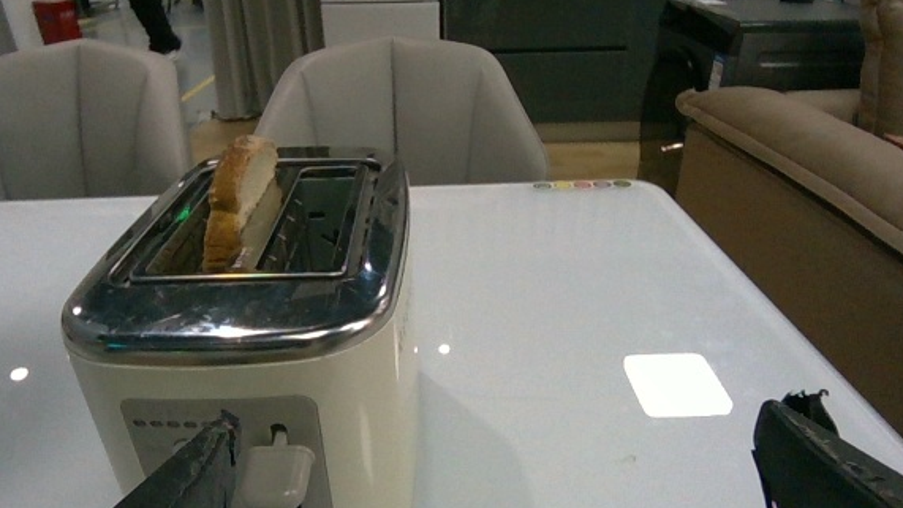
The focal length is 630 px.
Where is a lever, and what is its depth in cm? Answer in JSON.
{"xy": [279, 472], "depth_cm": 25.3}
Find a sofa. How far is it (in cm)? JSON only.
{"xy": [813, 147], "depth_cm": 120.2}
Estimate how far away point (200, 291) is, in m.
0.275
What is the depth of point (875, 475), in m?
0.079
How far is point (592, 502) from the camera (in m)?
0.411
